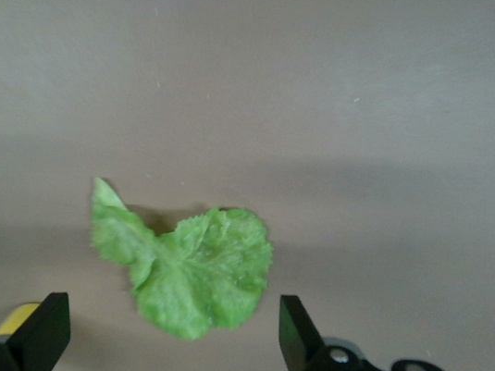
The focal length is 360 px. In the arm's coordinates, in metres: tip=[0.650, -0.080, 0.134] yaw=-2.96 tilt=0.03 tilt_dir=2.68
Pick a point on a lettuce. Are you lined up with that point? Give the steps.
Lettuce: pixel (189, 268)
Where the gripper would land: (181, 230)
Gap right in the picture ≈ 0.005 m
Gap up in the picture ≈ -0.038 m
Picture right, in the arm's axes = (cos(yaw), sin(yaw)) = (cos(-2.96), sin(-2.96)) = (-0.984, -0.181)
Picture up, in the arm's axes = (-sin(yaw), cos(yaw)) = (0.181, -0.984)
Move = gap right * picture right + gap up * picture up = 0.005 * (-0.984, -0.181) + (-0.038) * (0.181, -0.984) = (-0.012, 0.036) m
Goal = tip + move = (0.650, -0.080) + (-0.012, 0.036) = (0.638, -0.044) m
Length of the move = sqrt((-0.012)^2 + 0.036^2) = 0.038 m
Lined up (within 0.02 m)? 0.038 >= 0.02, so no
